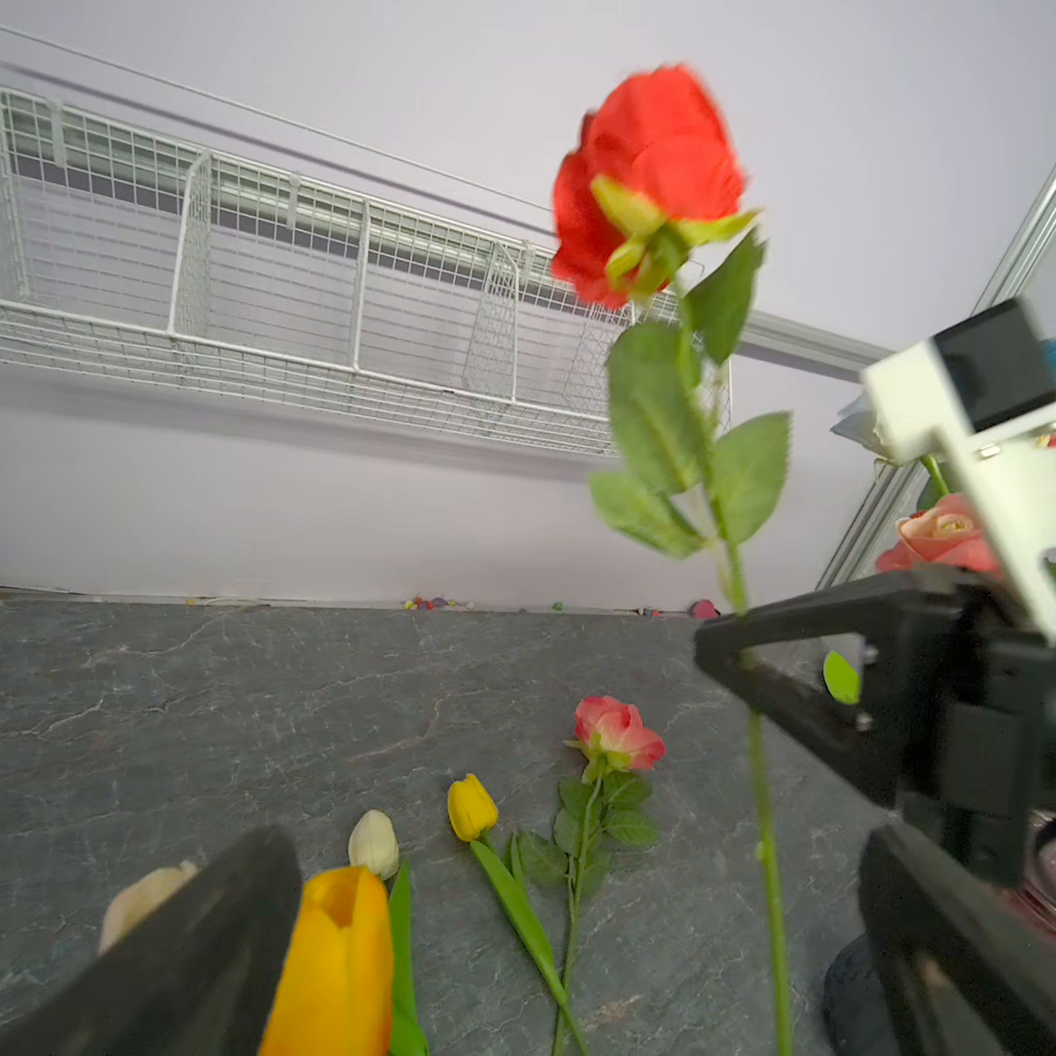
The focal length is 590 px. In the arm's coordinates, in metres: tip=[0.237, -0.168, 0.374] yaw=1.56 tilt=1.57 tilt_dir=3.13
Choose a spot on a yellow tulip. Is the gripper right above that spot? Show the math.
Yellow tulip: pixel (341, 892)
Where the gripper would land: below the image
Gap right in the image ~ -0.035 m
Gap up in the image ~ 0.015 m
Image right, in the arm's axes = (cos(yaw), sin(yaw)) = (cos(1.56), sin(1.56)) = (0.011, 1.000)
Image up, in the arm's axes = (-sin(yaw), cos(yaw)) = (-1.000, 0.011)
Move = gap right * image right + gap up * image up = -0.035 * (0.011, 1.000) + 0.015 * (-1.000, 0.011) = (-0.015, -0.035) m
Goal = tip + move = (0.237, -0.168) + (-0.015, -0.035) = (0.222, -0.203) m
Length of the move = sqrt((-0.015)**2 + (-0.035)**2) = 0.038 m
Lined up (within 0.02 m)? 0.038 >= 0.02, so no
